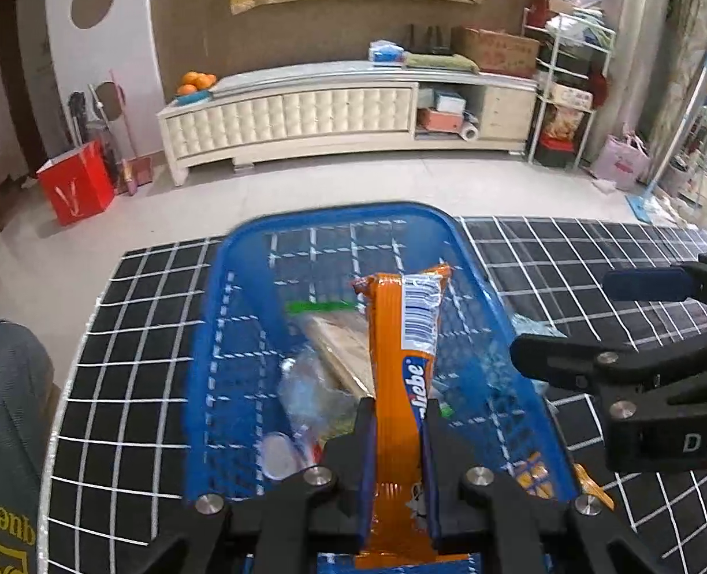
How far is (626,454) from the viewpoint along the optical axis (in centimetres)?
5.9

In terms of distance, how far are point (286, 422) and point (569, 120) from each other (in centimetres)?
180.5

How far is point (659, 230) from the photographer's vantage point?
18.49 inches

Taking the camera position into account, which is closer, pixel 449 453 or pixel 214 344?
pixel 449 453

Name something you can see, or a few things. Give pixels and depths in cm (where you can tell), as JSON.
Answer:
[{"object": "long orange snack packet", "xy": [401, 366], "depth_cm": 10.8}, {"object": "blue mesh basket", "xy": [230, 332]}]

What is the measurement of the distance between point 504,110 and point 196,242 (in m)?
1.521

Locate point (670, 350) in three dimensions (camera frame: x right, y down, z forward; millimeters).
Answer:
(91, 17, 71)

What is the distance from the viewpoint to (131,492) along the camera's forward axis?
0.231 m

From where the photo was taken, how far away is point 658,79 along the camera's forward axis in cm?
109.8

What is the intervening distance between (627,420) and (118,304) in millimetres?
504

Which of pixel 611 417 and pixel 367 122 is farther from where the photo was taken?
pixel 367 122

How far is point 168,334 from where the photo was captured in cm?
35.4

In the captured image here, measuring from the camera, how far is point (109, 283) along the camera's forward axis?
0.423m

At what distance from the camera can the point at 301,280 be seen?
30.1cm

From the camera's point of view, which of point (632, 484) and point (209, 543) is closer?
point (209, 543)

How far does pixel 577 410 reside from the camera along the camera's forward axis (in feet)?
0.871

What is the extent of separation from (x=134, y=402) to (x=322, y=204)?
1.093m

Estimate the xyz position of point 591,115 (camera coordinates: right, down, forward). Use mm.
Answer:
(1148, -898, 1326)
